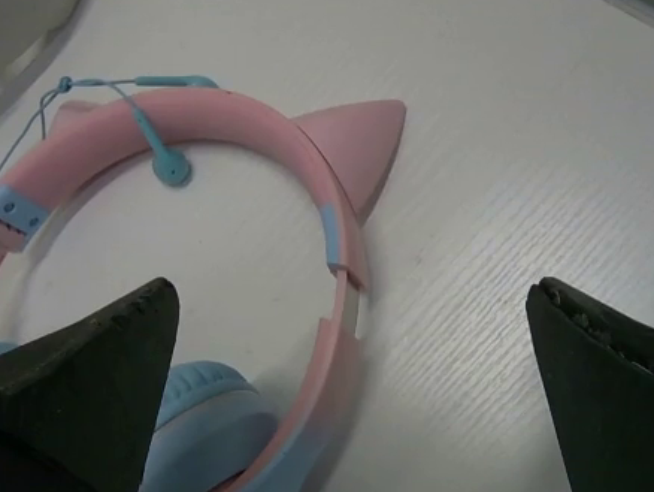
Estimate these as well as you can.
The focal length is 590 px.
In this wrist-cam shot, is the headphones at [224, 476] right of the fingers? True or false? false
By how much should the gripper move forward to bring its tips level with the pointed pink ear at [357, 135]? Reply in plain English. 3.6in from the fingertips.
